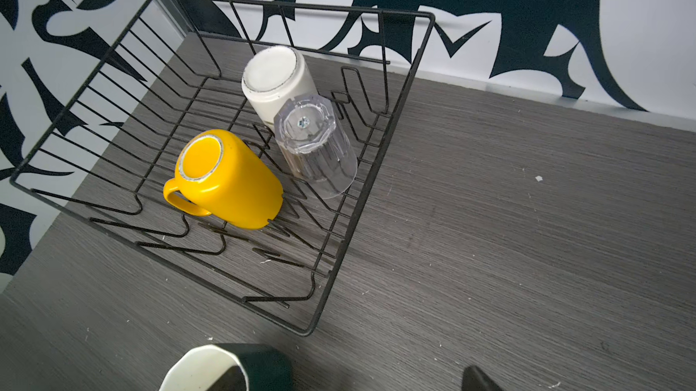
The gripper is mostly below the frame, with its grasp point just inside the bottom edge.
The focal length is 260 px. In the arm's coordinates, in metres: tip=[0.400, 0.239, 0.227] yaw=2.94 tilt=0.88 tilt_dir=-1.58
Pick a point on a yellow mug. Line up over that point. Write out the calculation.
Yellow mug: at (228, 183)
Where the gripper would land: (401, 357)
Gap right in the picture ≈ -0.151 m
Gap up in the picture ≈ 0.146 m
Picture right, in the arm's axes = (cos(yaw), sin(yaw)) = (cos(2.94), sin(2.94)) = (-0.980, 0.200)
Picture up, in the arm's axes = (-sin(yaw), cos(yaw)) = (-0.200, -0.980)
Move = gap right · picture right + gap up · picture up = -0.151 · (-0.980, 0.200) + 0.146 · (-0.200, -0.980) = (0.119, -0.173) m
New position = tip + move = (0.400, 0.239) + (0.119, -0.173) = (0.519, 0.066) m
Distance to move = √(0.119² + (-0.173)²) = 0.210 m
Lined up before moving (within 0.02 m)? 0.210 ≥ 0.02, so no
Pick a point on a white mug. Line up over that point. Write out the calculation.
White mug: at (277, 78)
Where the gripper would land: (401, 357)
Gap right in the picture ≈ -0.115 m
Gap up in the picture ≈ 0.269 m
Picture right, in the arm's axes = (cos(yaw), sin(yaw)) = (cos(2.94), sin(2.94)) = (-0.980, 0.200)
Picture up, in the arm's axes = (-sin(yaw), cos(yaw)) = (-0.200, -0.980)
Move = gap right · picture right + gap up · picture up = -0.115 · (-0.980, 0.200) + 0.269 · (-0.200, -0.980) = (0.059, -0.287) m
New position = tip + move = (0.400, 0.239) + (0.059, -0.287) = (0.459, -0.048) m
Distance to move = √(0.059² + (-0.287)²) = 0.293 m
Lined up before moving (within 0.02 m)? 0.293 ≥ 0.02, so no
